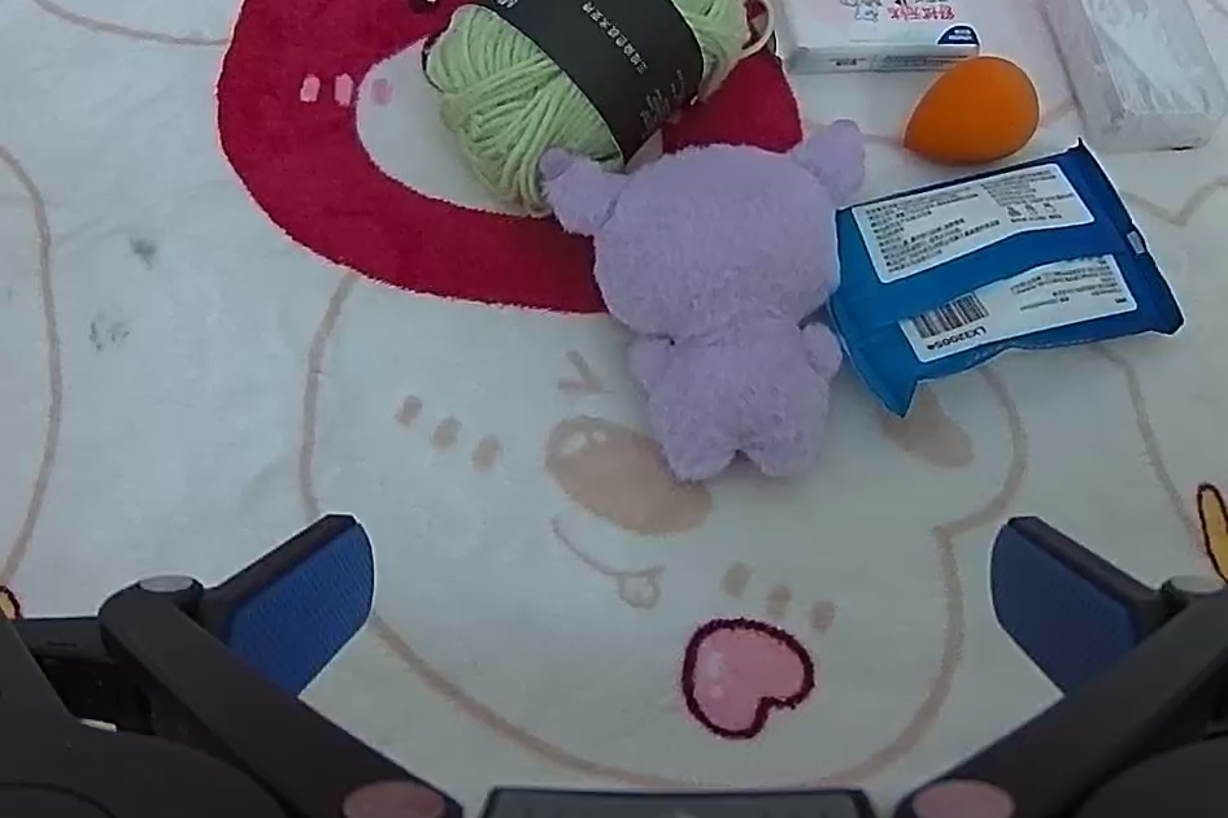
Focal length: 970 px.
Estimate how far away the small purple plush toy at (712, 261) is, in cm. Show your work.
True size ≈ 9.8 cm
Endpoints: (701, 146), (733, 457)
Apparent size = √((733 - 701)² + (457 - 146)²) = 313 px
Distance from the camera = focal length · true size / apparent size = 970 · 9.8 / 313 = 30.4 cm
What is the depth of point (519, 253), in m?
0.332
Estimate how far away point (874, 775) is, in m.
0.266
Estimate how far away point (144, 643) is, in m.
0.078
